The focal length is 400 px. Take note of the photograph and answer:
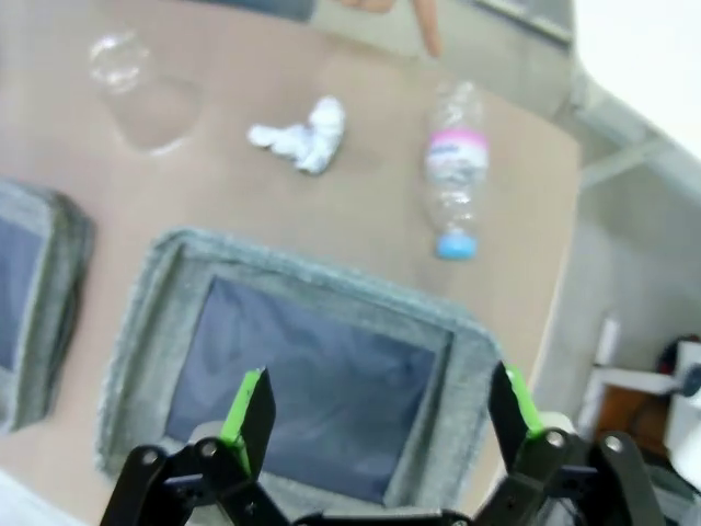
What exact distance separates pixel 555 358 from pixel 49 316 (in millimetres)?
1495

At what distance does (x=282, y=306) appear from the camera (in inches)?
13.43

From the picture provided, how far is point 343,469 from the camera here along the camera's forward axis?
1.099 feet

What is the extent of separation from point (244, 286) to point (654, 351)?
6.008ft

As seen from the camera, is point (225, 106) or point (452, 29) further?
point (452, 29)

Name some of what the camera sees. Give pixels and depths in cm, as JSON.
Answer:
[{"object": "bottle", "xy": [459, 164], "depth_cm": 33.3}]

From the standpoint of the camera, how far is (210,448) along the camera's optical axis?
0.096 metres

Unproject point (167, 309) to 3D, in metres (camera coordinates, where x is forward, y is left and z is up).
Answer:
(0.321, 0.156, -0.031)

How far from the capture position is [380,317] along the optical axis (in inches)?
13.62

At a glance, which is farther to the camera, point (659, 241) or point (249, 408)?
point (659, 241)

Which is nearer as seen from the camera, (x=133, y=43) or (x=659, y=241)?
(x=133, y=43)

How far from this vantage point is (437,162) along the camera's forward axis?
0.341m

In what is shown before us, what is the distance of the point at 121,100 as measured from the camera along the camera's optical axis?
0.346m

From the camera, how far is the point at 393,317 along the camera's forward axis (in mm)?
345

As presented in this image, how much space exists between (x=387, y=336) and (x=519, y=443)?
0.813ft

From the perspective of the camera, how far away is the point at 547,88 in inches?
55.56

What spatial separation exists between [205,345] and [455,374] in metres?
0.212

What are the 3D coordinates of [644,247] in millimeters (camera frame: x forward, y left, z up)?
(1444, -1307, 116)
